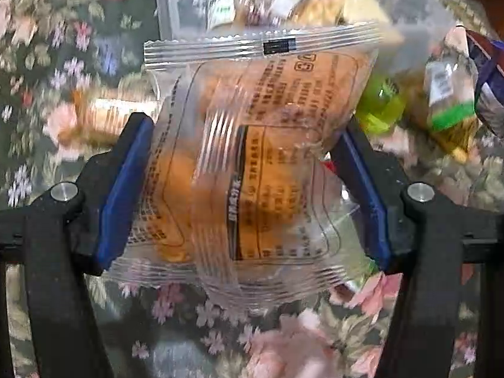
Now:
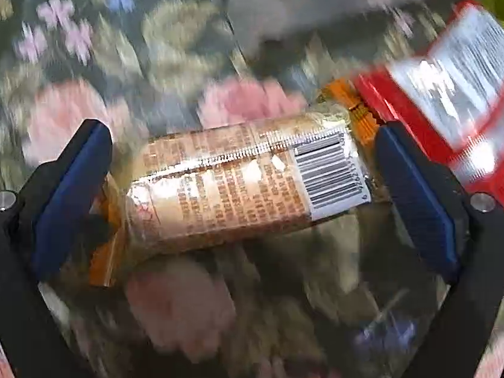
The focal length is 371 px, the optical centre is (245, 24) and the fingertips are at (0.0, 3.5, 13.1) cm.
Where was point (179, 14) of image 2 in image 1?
[138, 81]
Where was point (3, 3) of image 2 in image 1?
[45, 57]
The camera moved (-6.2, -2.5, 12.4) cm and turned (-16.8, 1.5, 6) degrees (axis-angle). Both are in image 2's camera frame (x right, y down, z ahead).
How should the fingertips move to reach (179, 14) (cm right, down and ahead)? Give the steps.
Match in image 1: (138, 81)
Lens distortion: too large to triangulate
Estimated depth ≈ 15.7 cm
Right of the camera = (x - centre x) * depth / focal length = (179 - 245) * 15.7 / 371 = -2.8 cm
Down from the camera = (y - centre y) * depth / focal length = (14 - 24) * 15.7 / 371 = -0.4 cm
From the fingertips = (right, down, depth) - fingertips = (-2.8, -0.4, 15.7) - (0.0, 3.5, 13.1) = (-2.8, -3.9, 2.6) cm
If I closed now, would that point be between the fingertips? no
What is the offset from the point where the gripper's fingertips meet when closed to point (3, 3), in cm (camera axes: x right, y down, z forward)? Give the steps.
Match in image 1: (45, 57)
Lens distortion: too large to triangulate
Estimated depth ≈ 13.9 cm
Right of the camera ≈ -10.7 cm
Down from the camera ≈ -0.9 cm
From the fingertips = (right, down, depth) - fingertips = (-10.7, -0.9, 13.9) - (0.0, 3.5, 13.1) = (-10.7, -4.4, 0.8) cm
If I closed now, would that point be between the fingertips? no
